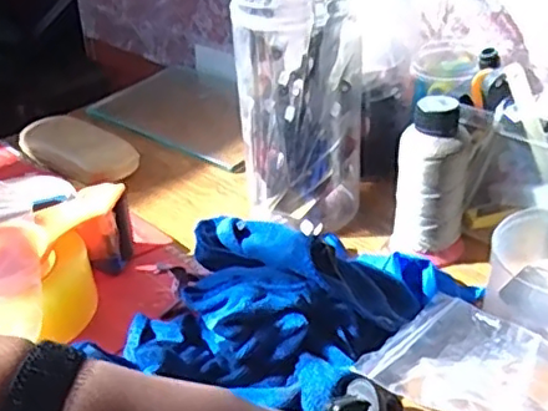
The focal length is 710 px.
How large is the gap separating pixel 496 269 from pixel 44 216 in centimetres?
33.0

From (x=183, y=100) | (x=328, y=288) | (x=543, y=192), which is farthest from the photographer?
(x=183, y=100)

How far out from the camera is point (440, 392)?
16.30 inches

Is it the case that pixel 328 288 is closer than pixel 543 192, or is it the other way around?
pixel 328 288

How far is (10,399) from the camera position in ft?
0.80

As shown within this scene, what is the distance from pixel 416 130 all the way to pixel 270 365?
8.04 inches

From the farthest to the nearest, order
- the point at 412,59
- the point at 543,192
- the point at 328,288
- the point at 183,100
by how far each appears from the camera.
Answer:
the point at 183,100 → the point at 412,59 → the point at 543,192 → the point at 328,288

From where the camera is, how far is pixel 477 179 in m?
0.57

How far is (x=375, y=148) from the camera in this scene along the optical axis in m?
0.67

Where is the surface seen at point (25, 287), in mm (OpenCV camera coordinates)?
(-165, 54, 451)

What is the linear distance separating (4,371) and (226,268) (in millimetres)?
242

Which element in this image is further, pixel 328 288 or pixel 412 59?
pixel 412 59

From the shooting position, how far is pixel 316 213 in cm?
61.0

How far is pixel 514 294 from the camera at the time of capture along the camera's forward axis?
1.557 ft

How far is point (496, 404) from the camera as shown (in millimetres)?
433

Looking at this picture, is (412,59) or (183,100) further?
(183,100)

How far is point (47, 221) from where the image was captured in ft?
1.69

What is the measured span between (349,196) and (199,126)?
29.2cm

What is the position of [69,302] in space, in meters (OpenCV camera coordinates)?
(-0.143, 0.067, 0.475)

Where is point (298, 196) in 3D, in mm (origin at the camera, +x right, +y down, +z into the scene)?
(19, -6, 607)

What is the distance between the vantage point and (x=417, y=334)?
1.531 ft

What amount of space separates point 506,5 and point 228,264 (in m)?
0.33

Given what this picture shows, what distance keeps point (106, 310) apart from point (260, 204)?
0.17m
